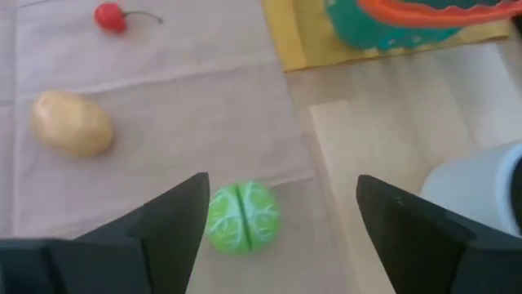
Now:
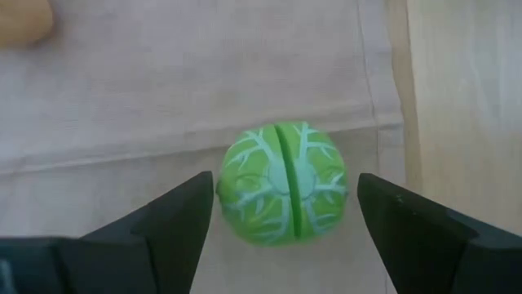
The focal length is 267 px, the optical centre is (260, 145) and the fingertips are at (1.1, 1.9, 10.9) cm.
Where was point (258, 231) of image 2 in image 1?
[225, 240]
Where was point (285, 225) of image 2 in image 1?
[240, 235]
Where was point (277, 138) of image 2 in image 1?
[234, 189]
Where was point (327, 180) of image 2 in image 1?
[262, 208]
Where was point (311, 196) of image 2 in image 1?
[253, 217]
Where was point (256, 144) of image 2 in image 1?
[223, 193]
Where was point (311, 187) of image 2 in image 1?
[253, 212]
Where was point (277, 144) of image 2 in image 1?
[234, 192]
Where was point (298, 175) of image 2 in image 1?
[245, 206]
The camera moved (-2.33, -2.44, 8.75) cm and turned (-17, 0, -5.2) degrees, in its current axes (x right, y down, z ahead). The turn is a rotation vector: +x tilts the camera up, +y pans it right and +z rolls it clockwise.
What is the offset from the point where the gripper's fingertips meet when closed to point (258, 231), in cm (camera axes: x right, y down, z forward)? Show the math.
In image 1: (225, 240)
Lens distortion: small
Corrected for the turn = (225, 240) rotated by (17, 0, 5.2) degrees = (222, 154)
Parallax in y = 154 - 231 = -77 px
Pixels from centre = 154 - 145 = 9 px
Depth = (focal length * move down - pixels from centre * move ahead) / parallax = (267 * (-2.44) - 9 * 8.75) / (-77) = (-651.48 - 78.75) / (-77) = -730.23 / (-77) = 9.5 cm
Right of the camera = (x - centre x) * depth / focal length = (258 - 260) * 9.5 / 267 = -0.1 cm
Down from the camera = (y - centre y) * depth / focal length = (231 - 145) * 9.5 / 267 = 3.1 cm
From the fingertips = (right, down, depth) - fingertips = (-0.1, 3.1, 9.5) - (1.1, 1.9, 10.9) = (-1.2, 1.2, -1.4) cm
Between the fingers? yes
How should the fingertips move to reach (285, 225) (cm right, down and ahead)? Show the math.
In image 1: (240, 235)
Lens distortion: small
Corrected for the turn = (240, 235) rotated by (17, 0, 5.2) degrees = (237, 151)
Parallax in y = 151 - 225 = -74 px
Pixels from centre = 151 - 145 = 6 px
Depth = (focal length * move down - pixels from centre * move ahead) / parallax = (267 * (-2.44) - 6 * 8.75) / (-74) = (-651.48 - 52.5) / (-74) = -703.98 / (-74) = 9.5 cm
Right of the camera = (x - centre x) * depth / focal length = (285 - 260) * 9.5 / 267 = 0.9 cm
Down from the camera = (y - centre y) * depth / focal length = (225 - 145) * 9.5 / 267 = 2.8 cm
From the fingertips = (right, down, depth) - fingertips = (0.9, 2.8, 9.5) - (1.1, 1.9, 10.9) = (-0.2, 0.9, -1.4) cm
Between the fingers? yes
